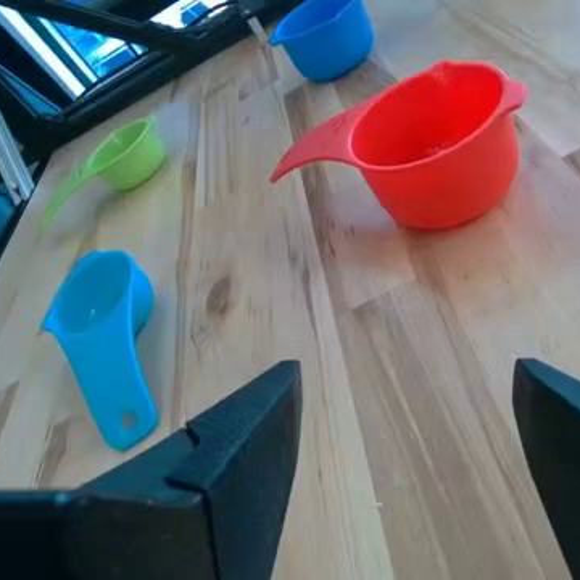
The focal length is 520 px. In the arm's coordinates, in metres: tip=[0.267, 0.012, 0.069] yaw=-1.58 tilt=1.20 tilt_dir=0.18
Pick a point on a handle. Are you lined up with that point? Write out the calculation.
Handle: at (324, 144)
Where the gripper would land if lowered vertically: (510, 523)
Error right in the picture ≈ -0.049 m
Error up in the picture ≈ 0.182 m
Picture right, in the arm's axes = (cos(yaw), sin(yaw)) = (cos(-1.58), sin(-1.58)) = (-0.009, -1.000)
Picture up, in the arm's axes = (-sin(yaw), cos(yaw)) = (1.000, -0.009)
Move = error right * picture right + error up * picture up = -0.049 * (-0.009, -1.000) + 0.182 * (1.000, -0.009) = (0.182, 0.047) m
Target = tip + move = (0.267, 0.012) + (0.182, 0.047) = (0.449, 0.059) m
Length of the move = sqrt(0.182^2 + 0.047^2) = 0.188 m
Lined up (within 0.02 m)? 0.188 >= 0.02, so no
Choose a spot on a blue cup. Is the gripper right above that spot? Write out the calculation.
Blue cup: at (116, 392)
Where the gripper would land if lowered vertically: (510, 523)
Error right in the picture ≈ -0.179 m
Error up in the picture ≈ 0.086 m
Picture right, in the arm's axes = (cos(yaw), sin(yaw)) = (cos(-1.58), sin(-1.58)) = (-0.009, -1.000)
Picture up, in the arm's axes = (-sin(yaw), cos(yaw)) = (1.000, -0.009)
Move = error right * picture right + error up * picture up = -0.179 * (-0.009, -1.000) + 0.086 * (1.000, -0.009) = (0.088, 0.178) m
Target = tip + move = (0.267, 0.012) + (0.088, 0.178) = (0.355, 0.190) m
Length of the move = sqrt(0.088^2 + 0.178^2) = 0.199 m
Lined up (within 0.02 m)? 0.199 >= 0.02, so no
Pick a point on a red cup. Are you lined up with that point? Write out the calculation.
Red cup: at (463, 158)
Where the gripper would land if lowered vertically: (510, 523)
Error right in the picture ≈ 0.018 m (as if seen from straight overhead; perspective puts the point's pixel left of the landing spot)
Error up in the picture ≈ 0.131 m
Picture right, in the arm's axes = (cos(yaw), sin(yaw)) = (cos(-1.58), sin(-1.58)) = (-0.009, -1.000)
Picture up, in the arm's axes = (-sin(yaw), cos(yaw)) = (1.000, -0.009)
Move = error right * picture right + error up * picture up = 0.018 * (-0.009, -1.000) + 0.131 * (1.000, -0.009) = (0.131, -0.019) m
Target = tip + move = (0.267, 0.012) + (0.131, -0.019) = (0.398, -0.007) m
Length of the move = sqrt(0.131^2 + (-0.019)^2) = 0.132 m
Lined up (within 0.02 m)? 0.132 >= 0.02, so no
